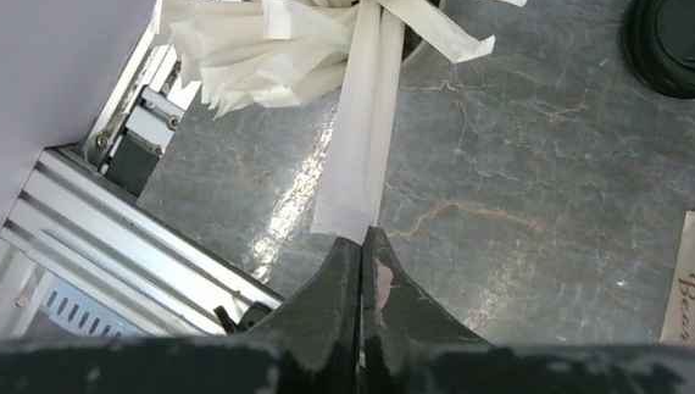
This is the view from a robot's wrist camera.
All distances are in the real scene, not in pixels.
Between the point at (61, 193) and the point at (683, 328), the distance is 50.9 cm.
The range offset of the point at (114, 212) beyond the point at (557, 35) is 6.6 cm.
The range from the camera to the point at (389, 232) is 42.9 cm.
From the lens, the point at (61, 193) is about 45.5 cm away.
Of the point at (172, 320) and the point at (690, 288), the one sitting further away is the point at (172, 320).
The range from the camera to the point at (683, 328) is 38.8 cm.
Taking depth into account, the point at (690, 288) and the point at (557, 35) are 21.2 cm apart.
